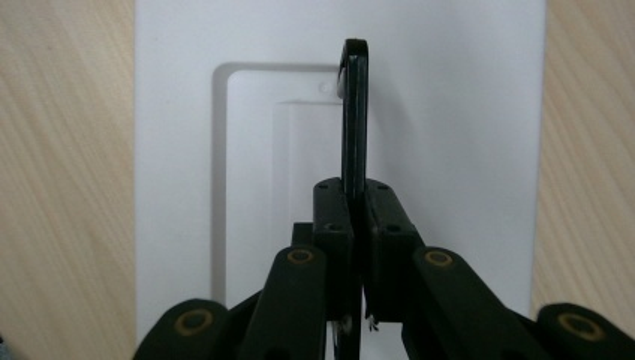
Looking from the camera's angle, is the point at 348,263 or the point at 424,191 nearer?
the point at 348,263

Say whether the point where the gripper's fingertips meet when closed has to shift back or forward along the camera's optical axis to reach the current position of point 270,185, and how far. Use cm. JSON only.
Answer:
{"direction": "forward", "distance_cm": 6.2}

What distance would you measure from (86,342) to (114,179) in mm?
91

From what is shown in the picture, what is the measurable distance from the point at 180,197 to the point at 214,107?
51 millimetres

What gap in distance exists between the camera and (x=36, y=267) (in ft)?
0.56

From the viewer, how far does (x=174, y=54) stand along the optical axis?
0.17 m

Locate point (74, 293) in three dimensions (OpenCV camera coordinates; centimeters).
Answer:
(-13.0, 6.0, 17.3)

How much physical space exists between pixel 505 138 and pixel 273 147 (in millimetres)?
129

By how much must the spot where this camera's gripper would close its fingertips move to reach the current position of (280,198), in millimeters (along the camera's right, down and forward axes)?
(-28, 1, 61)

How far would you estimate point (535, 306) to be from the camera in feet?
0.62

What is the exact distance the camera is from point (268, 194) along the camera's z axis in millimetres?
175

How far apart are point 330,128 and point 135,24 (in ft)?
0.37

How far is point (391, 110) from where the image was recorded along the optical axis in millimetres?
176

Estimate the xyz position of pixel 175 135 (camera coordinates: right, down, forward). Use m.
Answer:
(-0.074, -0.024, 0.171)

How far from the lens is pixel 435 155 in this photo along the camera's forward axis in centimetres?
17.9

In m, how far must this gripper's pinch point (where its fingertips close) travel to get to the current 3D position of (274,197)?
0.07

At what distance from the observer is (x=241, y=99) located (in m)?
0.17

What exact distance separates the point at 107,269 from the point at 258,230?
0.08 metres

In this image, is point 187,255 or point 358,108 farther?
point 187,255

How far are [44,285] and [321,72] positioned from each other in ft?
0.61

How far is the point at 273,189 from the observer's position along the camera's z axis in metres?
0.17

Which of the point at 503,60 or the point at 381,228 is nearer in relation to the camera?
the point at 381,228

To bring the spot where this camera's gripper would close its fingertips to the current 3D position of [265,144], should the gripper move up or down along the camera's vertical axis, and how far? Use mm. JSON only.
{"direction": "up", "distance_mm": 27}

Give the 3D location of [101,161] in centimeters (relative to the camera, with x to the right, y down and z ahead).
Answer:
(-11.3, -1.0, 17.0)

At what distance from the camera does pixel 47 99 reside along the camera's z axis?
166 millimetres
